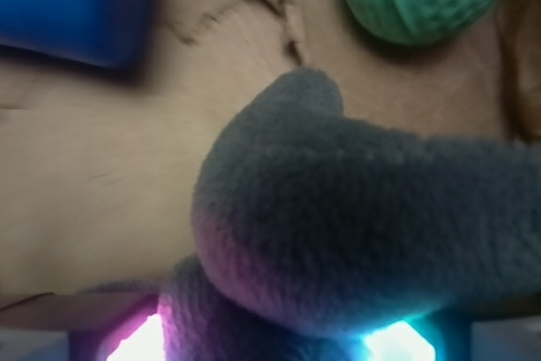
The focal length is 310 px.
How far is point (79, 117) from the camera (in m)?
0.081
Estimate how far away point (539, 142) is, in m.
0.081
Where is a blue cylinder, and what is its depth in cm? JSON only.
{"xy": [57, 13], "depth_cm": 5.6}
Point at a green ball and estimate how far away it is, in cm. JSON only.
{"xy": [422, 4], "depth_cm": 6.4}
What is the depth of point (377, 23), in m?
0.074
